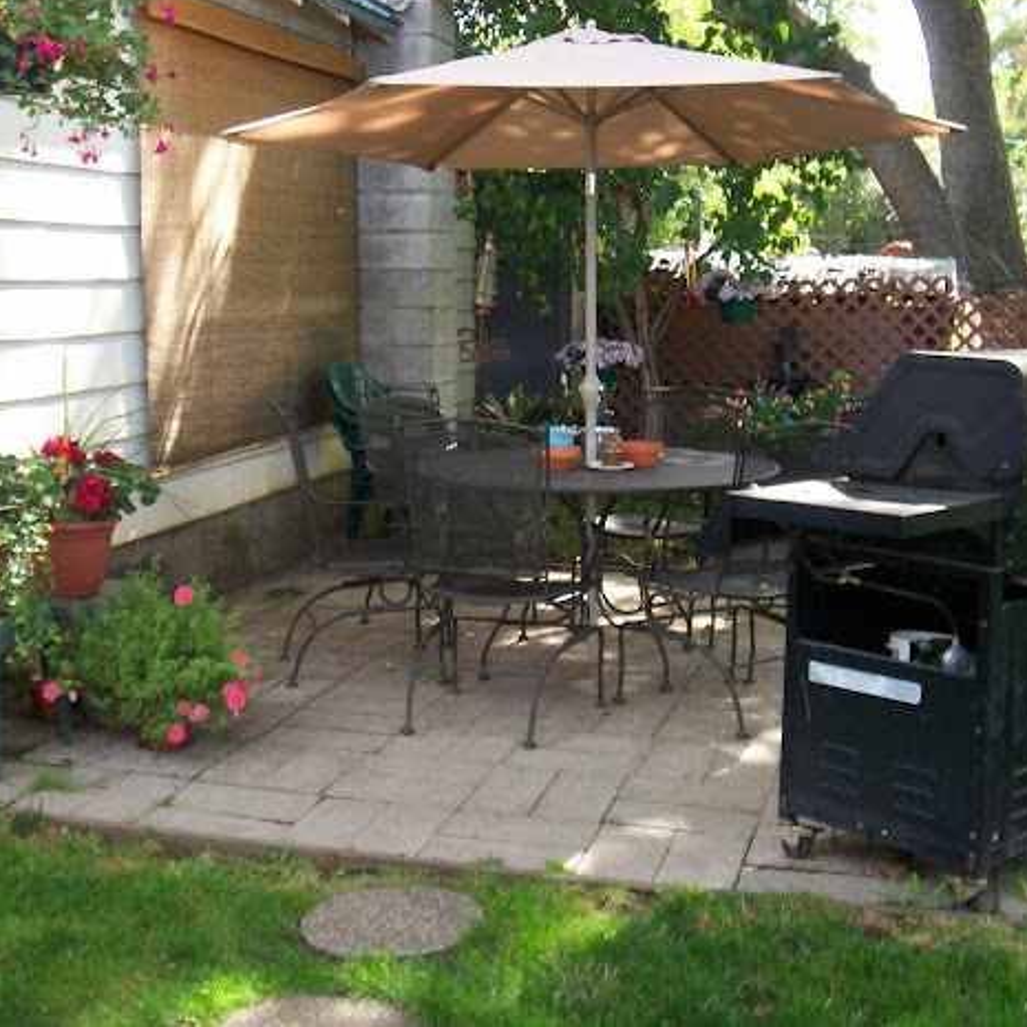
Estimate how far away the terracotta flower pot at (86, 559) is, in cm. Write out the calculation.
Endpoints: (83, 521), (83, 599)
Physical size ~ 25.6 cm
Size in the image = 599 - 521 = 78 px
Focal length ~ 1530 px
Distance = focal length * physical size / size in the image = 1530 * 25.6 / 78 = 502.2 cm
